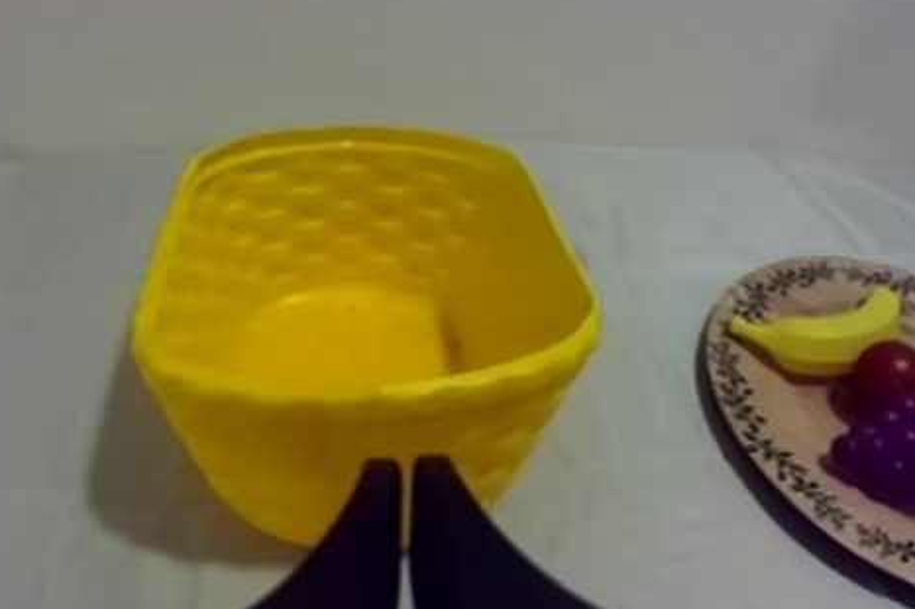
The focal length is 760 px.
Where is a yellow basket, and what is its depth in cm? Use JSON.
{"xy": [317, 446], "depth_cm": 27.5}
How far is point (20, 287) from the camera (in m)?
0.511
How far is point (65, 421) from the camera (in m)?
0.406
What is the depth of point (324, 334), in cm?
46.8
